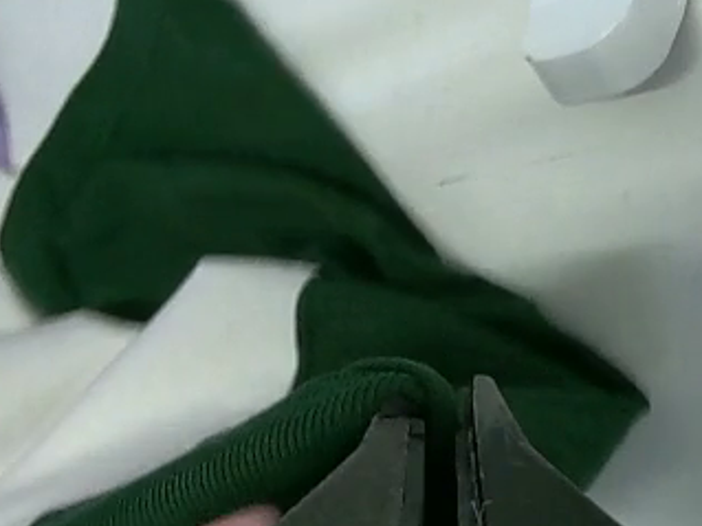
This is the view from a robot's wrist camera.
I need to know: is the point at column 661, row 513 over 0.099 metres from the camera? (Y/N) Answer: Y
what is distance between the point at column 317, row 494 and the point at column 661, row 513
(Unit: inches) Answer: 6.0 inches or so.
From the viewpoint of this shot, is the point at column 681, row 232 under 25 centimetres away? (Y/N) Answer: Y
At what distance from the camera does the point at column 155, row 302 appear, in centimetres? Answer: The point at column 155, row 302 sits about 31.2 centimetres away.
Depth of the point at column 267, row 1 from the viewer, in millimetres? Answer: Estimated at 266 millimetres.
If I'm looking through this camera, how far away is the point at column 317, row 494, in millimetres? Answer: Around 93 millimetres.
